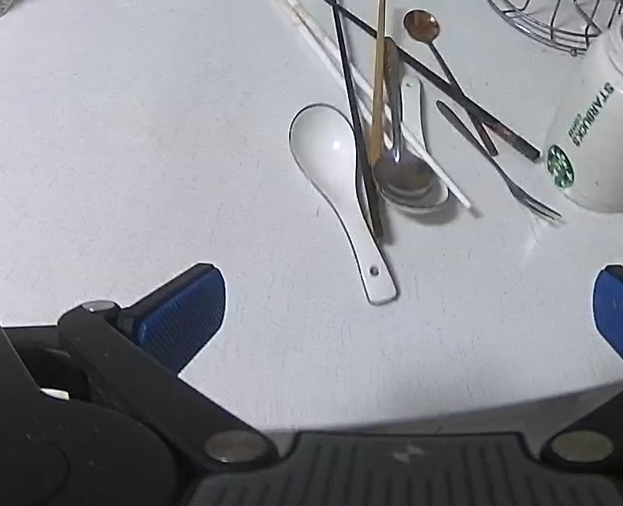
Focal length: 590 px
How far do you reckon the wooden chopstick at (x=380, y=65) is from the copper spoon at (x=424, y=26)? Answer in inches. 2.9 inches
Work out how far the white ceramic spoon at (x=332, y=167) is from the camera's viewpoint. Answer in inches. 15.5 inches
The copper spoon at (x=424, y=26) or the steel spoon at (x=403, y=176), which one's closer? the steel spoon
How far is it from the steel spoon at (x=403, y=176) over to the spot at (x=494, y=227)? Answer in inches. 2.7 inches
